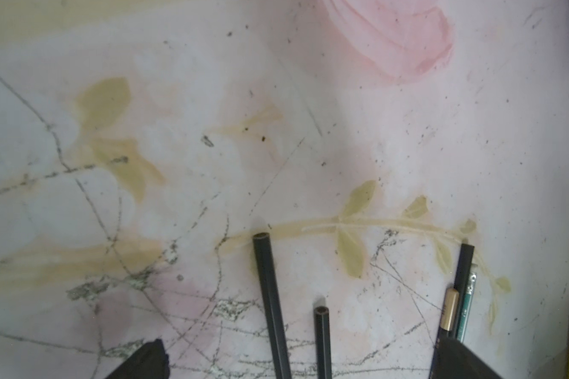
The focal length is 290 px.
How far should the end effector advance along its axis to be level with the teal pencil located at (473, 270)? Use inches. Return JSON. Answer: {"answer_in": 4.0}
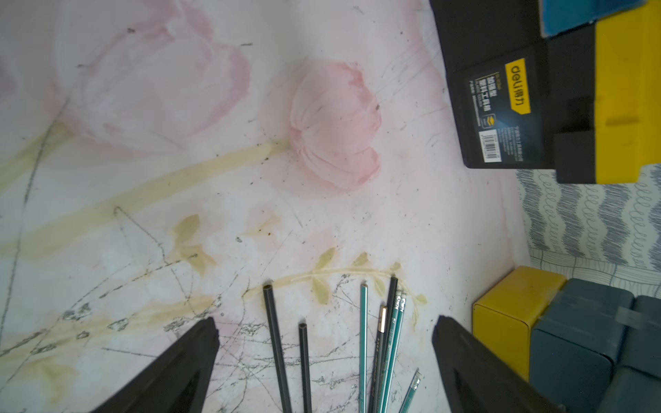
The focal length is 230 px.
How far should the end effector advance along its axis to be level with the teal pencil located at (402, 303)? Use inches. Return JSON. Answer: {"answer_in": 5.2}
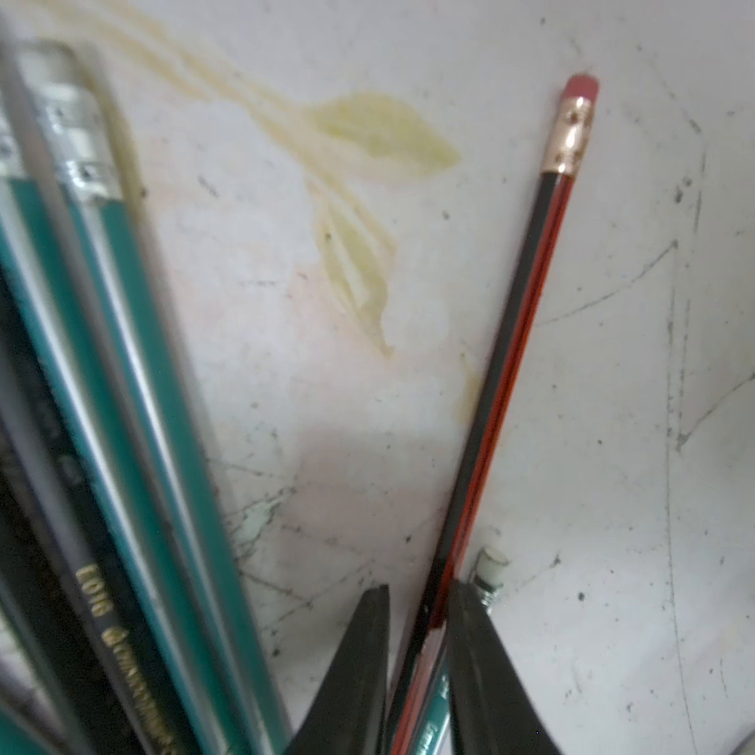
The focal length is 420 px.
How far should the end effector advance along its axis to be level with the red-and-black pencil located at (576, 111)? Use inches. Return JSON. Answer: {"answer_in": 1.7}
